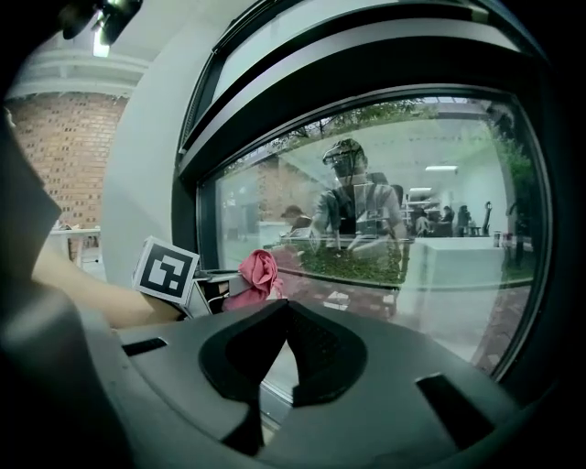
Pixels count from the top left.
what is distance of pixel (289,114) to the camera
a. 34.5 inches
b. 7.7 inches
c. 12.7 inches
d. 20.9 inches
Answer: b. 7.7 inches
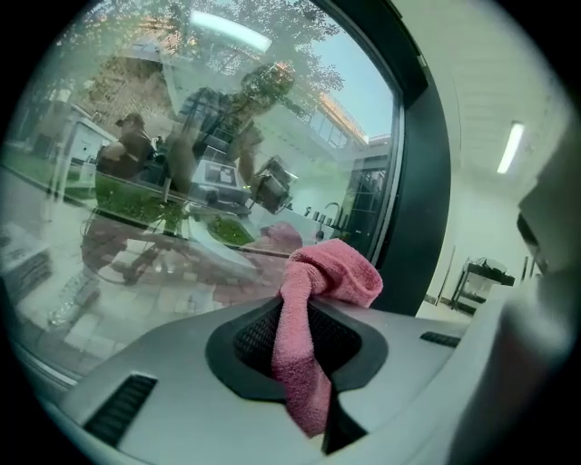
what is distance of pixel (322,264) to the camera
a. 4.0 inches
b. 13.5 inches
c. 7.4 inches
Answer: a. 4.0 inches
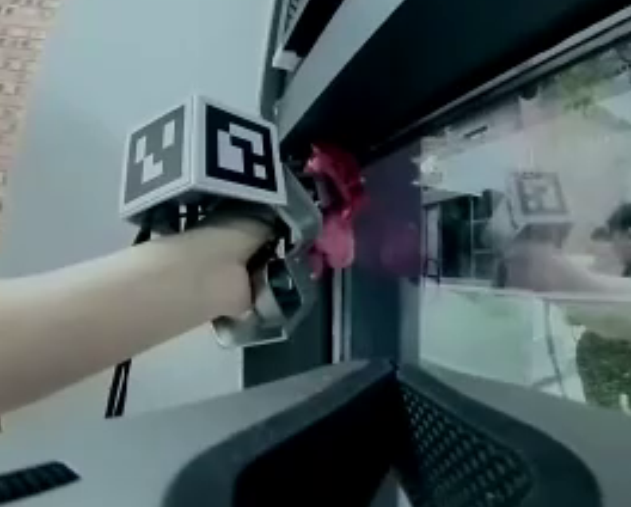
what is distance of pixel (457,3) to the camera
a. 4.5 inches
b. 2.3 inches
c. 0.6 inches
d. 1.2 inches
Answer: a. 4.5 inches
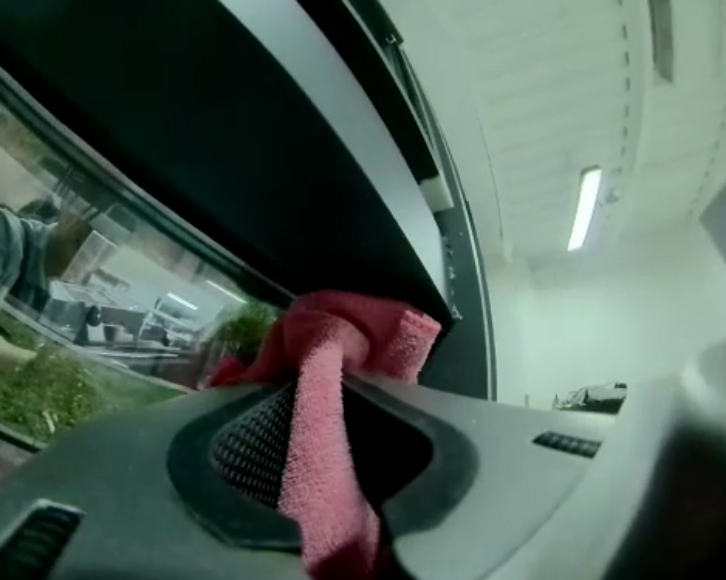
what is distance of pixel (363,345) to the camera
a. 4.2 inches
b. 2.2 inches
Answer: a. 4.2 inches
